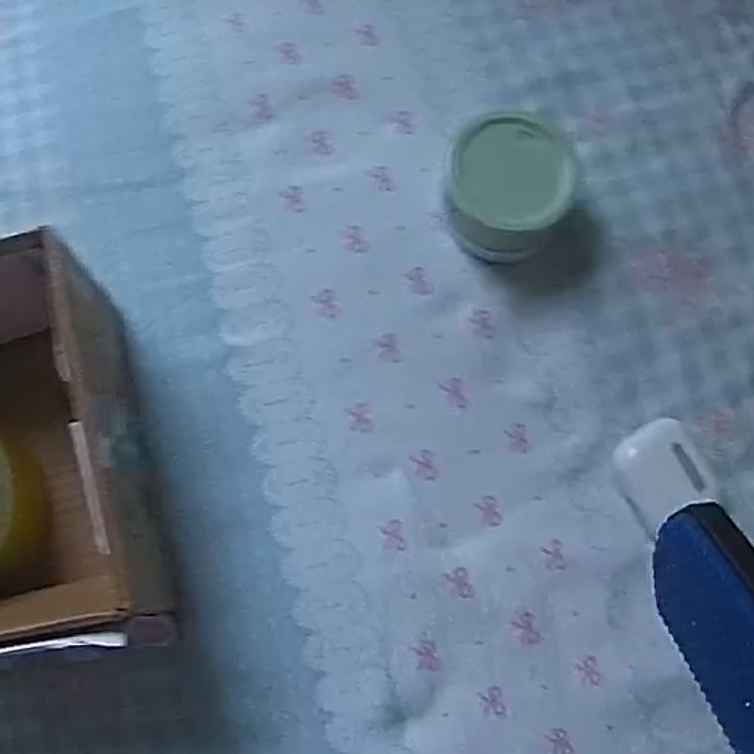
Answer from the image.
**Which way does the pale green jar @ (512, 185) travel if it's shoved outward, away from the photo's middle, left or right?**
right

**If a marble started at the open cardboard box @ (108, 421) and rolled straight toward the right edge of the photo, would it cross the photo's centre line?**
yes

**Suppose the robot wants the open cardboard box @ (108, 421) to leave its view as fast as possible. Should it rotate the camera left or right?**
right

